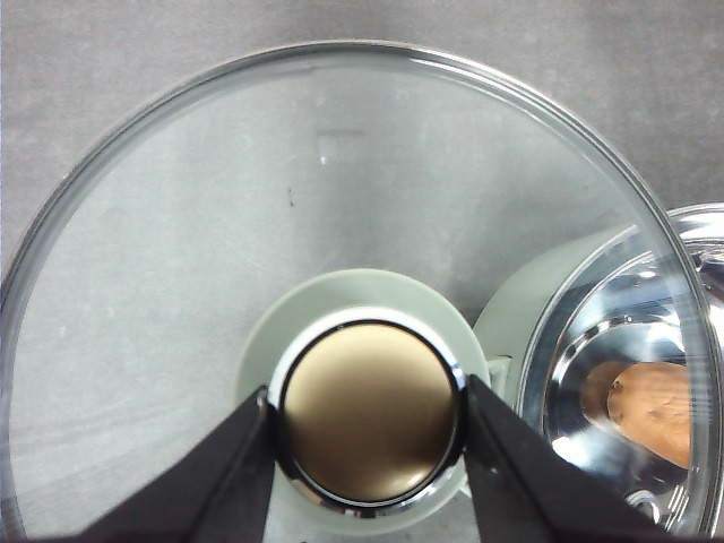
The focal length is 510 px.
Give me the depth of point 430,325.
=> From the viewpoint of this photo, point 430,325 is 13.1 cm away.
Find the distance between point 263,484 and the camera.
=> From the look of it, point 263,484 is 10.8 cm from the camera.
distance point 456,104 and point 473,420
=> From point 456,104 to point 473,420 it is 34.9 cm.
Give me the depth of point 456,104.
=> Looking through the camera, point 456,104 is about 41.3 cm away.
Tell me the distance from the viewpoint to point 7,381.
=> The distance between the lens and point 7,381 is 16.6 cm.
